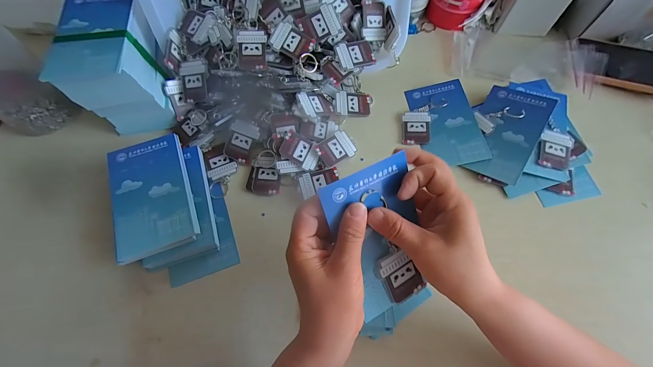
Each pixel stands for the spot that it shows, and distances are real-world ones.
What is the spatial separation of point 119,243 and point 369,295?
0.263 m

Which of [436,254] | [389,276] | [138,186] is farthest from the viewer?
[138,186]

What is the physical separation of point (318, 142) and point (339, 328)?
0.234 m

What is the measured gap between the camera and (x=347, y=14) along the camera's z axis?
0.405m

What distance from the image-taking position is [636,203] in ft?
1.187

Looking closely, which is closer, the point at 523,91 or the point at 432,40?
the point at 523,91

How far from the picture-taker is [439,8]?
1.529 ft

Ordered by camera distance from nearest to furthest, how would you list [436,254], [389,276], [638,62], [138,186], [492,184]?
[436,254] → [389,276] → [138,186] → [492,184] → [638,62]

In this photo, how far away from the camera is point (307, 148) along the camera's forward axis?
1.218 ft

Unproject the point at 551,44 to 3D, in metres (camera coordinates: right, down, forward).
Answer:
(0.362, -0.223, 0.460)

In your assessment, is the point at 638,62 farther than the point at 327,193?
Yes

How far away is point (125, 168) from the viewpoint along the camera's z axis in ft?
1.099

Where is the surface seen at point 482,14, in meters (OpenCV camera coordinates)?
(0.248, -0.270, 0.455)

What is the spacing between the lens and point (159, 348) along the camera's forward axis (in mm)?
296

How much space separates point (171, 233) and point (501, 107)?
43.9 cm

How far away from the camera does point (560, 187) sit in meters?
0.362

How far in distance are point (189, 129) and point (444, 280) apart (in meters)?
0.356

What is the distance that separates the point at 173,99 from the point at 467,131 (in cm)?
39.8

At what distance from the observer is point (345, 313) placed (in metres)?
0.203

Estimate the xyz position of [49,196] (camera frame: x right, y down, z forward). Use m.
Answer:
(-0.392, 0.018, 0.404)

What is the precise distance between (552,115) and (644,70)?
229mm

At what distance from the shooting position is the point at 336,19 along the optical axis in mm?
383

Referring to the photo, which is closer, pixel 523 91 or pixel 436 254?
pixel 436 254
